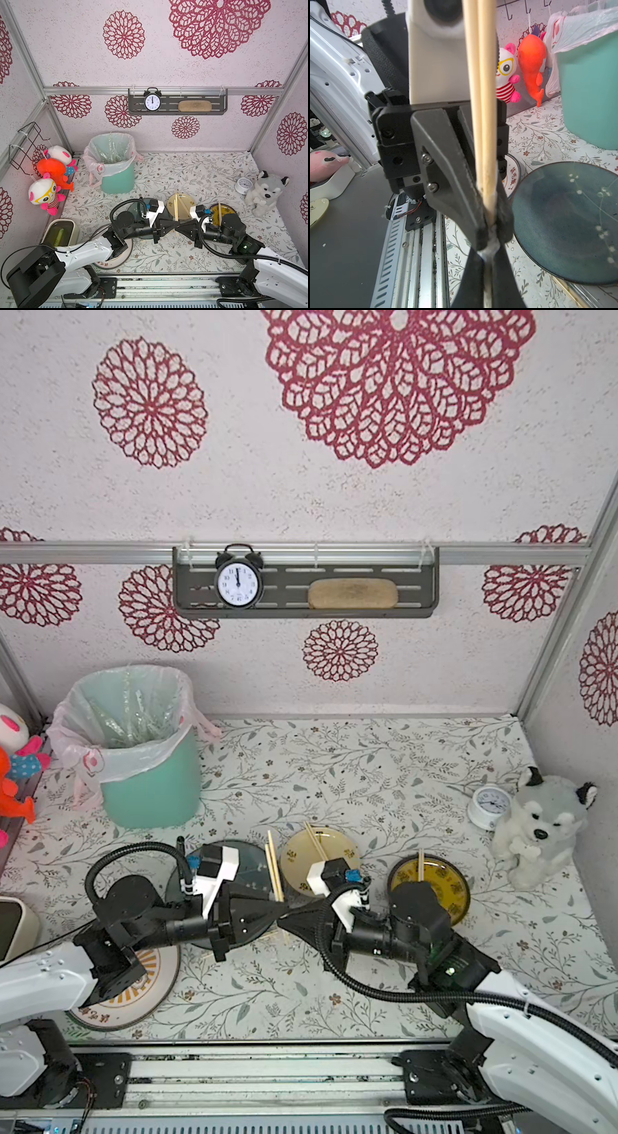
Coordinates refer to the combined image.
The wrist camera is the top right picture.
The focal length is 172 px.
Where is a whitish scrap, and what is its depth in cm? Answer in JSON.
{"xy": [491, 243], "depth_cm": 7.7}
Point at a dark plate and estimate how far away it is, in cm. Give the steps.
Position in the image: (584, 226)
Opposite edges: (584, 163), (584, 284)
Size in pixels = 284 − 163 = 121 px
Physical size ≈ 20.8 cm
Depth = focal length × physical size / size in pixels = 172 × 20.8 / 121 = 29.6 cm
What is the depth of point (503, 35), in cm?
60.7
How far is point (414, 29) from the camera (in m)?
0.091
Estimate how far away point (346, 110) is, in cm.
29.7
